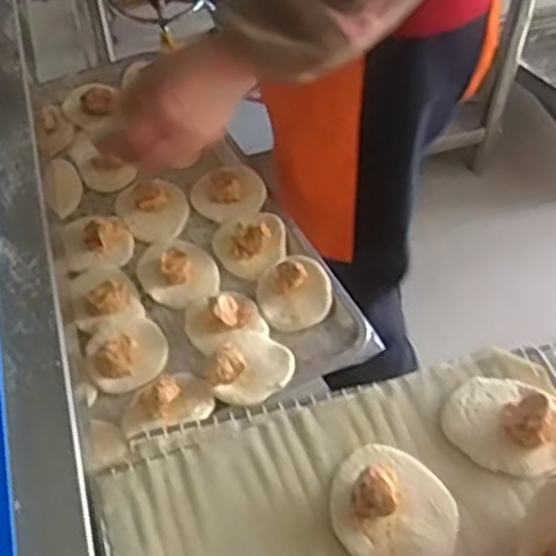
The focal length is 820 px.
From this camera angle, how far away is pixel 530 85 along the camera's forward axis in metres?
1.881

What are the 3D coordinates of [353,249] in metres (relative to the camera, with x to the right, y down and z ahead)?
(0.101, -0.039, 1.097)

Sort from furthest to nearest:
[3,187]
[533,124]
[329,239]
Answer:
1. [533,124]
2. [329,239]
3. [3,187]

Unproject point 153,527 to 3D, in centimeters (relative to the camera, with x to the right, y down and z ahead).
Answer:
(-9.2, 18.6, 63.1)

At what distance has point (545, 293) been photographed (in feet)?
6.309

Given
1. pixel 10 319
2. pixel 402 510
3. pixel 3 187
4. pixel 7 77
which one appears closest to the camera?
pixel 402 510

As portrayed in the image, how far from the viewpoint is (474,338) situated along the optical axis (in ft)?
6.221

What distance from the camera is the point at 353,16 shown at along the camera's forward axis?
648 millimetres

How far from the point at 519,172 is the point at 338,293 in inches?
42.98

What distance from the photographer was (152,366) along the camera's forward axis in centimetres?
90.2

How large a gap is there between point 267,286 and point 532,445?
398 mm

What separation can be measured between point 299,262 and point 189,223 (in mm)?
154

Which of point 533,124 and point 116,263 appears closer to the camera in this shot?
point 116,263

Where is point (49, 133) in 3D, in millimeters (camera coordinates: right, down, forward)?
(-304, -193, 1093)

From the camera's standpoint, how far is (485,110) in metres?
1.817

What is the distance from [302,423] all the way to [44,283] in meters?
0.279

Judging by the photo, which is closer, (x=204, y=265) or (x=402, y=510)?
(x=402, y=510)

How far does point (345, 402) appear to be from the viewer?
69.1 centimetres

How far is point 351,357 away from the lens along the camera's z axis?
90.6 cm

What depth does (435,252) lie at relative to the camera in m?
1.889

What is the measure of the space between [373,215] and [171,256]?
27.3 centimetres

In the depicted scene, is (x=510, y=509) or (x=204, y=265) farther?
(x=204, y=265)

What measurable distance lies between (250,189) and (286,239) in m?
0.079
